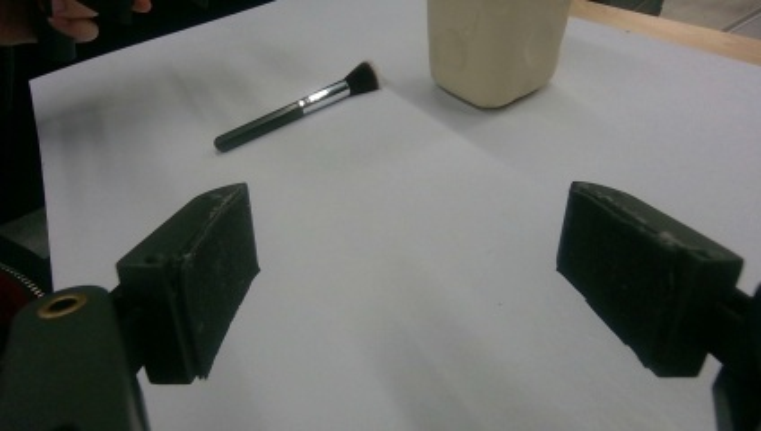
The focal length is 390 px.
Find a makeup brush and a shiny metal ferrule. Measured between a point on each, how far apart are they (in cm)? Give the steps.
Makeup brush: at (359, 81), depth: about 33.7 cm
Shiny metal ferrule: at (336, 92), depth: about 33.5 cm
Gap across the image: about 2.2 cm
Depth gap = 33.7 - 33.5 = 0.2 cm
Total distance = sqrt(gap across the image^2 + depth gap^2) = sqrt(2.2^2 + 0.2^2) = 2.2 cm
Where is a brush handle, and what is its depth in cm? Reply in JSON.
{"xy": [280, 117], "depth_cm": 31.4}
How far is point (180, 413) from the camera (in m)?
0.169
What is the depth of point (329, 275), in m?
0.211
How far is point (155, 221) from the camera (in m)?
0.259
